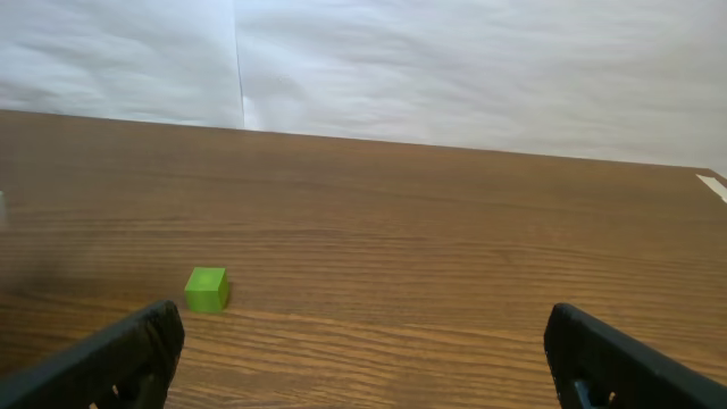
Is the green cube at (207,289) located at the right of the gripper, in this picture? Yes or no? No.
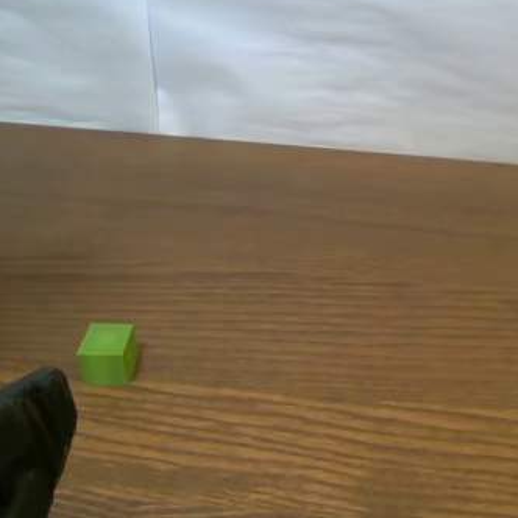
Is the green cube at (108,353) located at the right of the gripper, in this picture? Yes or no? No.
